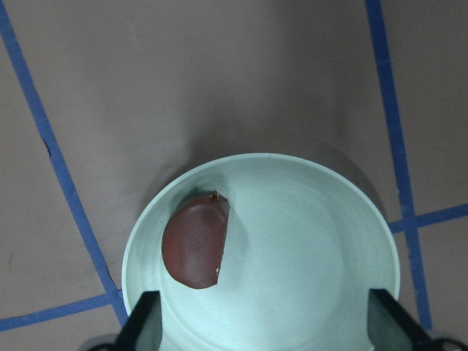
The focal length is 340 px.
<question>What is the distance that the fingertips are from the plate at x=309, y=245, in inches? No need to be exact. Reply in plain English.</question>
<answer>Right now, the plate at x=309, y=245 is 4 inches from the gripper tips.</answer>
